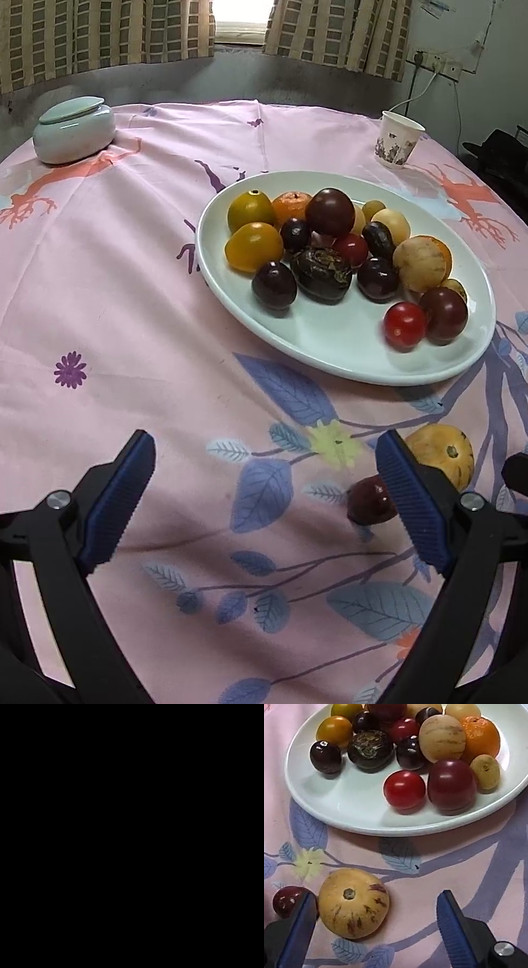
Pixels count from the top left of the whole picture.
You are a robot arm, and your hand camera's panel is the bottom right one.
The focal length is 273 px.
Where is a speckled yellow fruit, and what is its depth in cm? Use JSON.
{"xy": [354, 903], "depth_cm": 15.9}
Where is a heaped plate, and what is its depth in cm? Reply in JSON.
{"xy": [523, 769], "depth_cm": 19.7}
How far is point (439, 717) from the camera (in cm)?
20.3
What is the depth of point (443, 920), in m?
0.11
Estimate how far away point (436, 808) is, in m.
0.22
